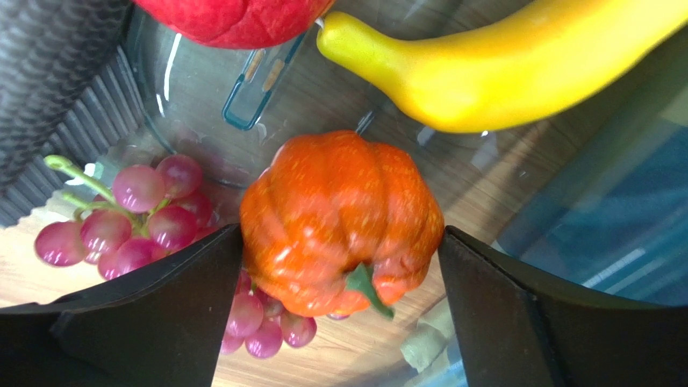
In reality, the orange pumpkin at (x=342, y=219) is 0.08 m wide.
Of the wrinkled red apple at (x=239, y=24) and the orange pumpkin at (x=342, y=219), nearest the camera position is the wrinkled red apple.
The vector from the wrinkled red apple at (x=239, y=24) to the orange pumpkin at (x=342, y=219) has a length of 0.06 m.
